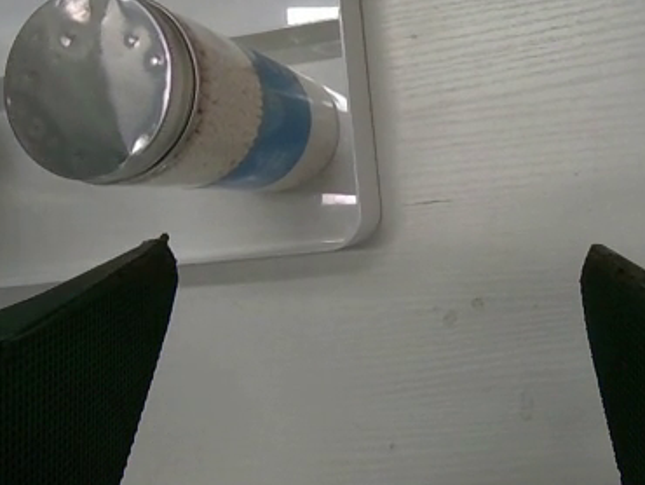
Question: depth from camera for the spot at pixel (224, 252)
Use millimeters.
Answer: 356

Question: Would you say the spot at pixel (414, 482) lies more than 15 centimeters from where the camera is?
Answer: yes

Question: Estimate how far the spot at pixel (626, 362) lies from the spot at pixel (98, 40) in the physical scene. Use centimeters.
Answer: 16.3

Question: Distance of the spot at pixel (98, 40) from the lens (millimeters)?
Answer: 198

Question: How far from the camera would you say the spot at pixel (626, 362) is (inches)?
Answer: 4.6

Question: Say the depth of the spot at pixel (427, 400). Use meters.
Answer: 0.328

